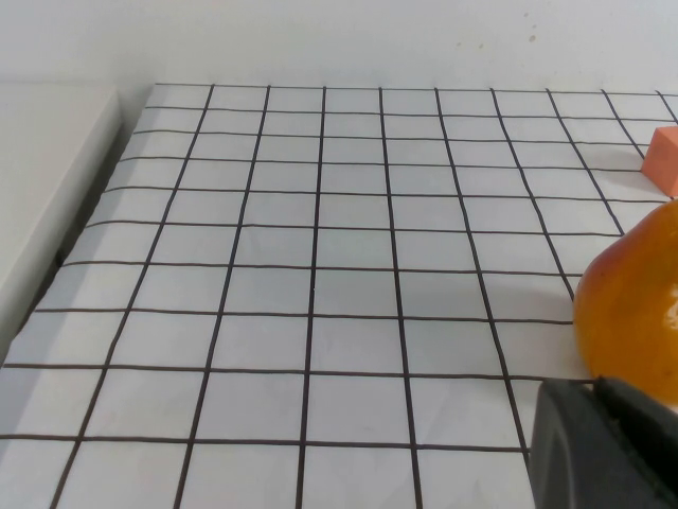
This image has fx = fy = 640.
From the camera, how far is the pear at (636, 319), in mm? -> approx. 298 mm
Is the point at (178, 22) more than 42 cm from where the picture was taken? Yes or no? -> yes
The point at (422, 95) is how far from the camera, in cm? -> approx. 60.8 cm
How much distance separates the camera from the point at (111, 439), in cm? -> approx. 30.9 cm
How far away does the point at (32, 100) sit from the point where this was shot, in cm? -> approx. 56.4 cm
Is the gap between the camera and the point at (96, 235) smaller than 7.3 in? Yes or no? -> no
